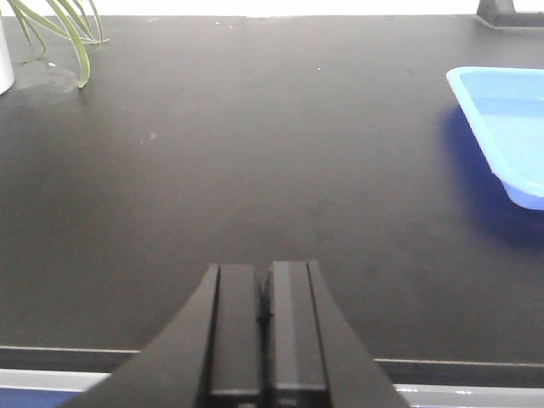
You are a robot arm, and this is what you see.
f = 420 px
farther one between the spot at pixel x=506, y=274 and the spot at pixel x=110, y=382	spot at pixel x=506, y=274
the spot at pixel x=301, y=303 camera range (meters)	0.095
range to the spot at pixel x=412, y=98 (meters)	0.501
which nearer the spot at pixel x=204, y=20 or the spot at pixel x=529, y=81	spot at pixel x=529, y=81
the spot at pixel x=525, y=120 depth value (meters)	0.448
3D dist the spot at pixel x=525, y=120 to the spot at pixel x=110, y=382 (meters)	0.496
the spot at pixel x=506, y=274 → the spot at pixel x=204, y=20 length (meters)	0.679
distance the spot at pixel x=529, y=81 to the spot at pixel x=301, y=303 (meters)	0.502
